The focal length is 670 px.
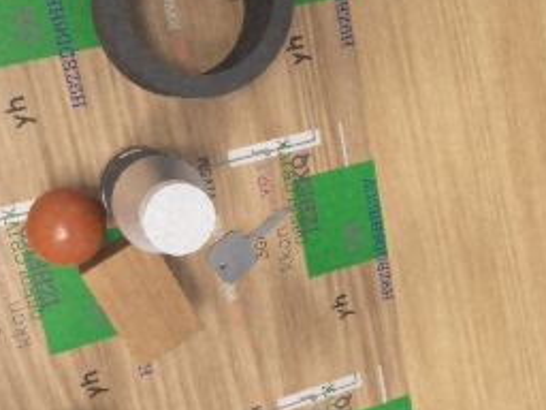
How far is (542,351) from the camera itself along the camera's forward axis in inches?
19.95

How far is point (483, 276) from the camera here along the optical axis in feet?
1.57

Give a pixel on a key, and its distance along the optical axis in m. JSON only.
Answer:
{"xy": [239, 248], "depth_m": 0.406}

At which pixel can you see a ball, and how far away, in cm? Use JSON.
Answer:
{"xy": [65, 227], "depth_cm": 33.0}

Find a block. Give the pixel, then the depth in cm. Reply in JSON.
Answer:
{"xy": [141, 300], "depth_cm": 36.5}

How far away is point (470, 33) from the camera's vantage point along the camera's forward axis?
0.44 meters

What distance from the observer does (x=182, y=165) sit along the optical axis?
303mm

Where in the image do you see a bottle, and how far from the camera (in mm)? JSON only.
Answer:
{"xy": [156, 199], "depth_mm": 270}

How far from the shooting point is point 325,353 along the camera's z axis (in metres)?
0.44

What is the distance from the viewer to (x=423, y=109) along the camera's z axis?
441mm

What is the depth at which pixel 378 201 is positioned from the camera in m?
0.44
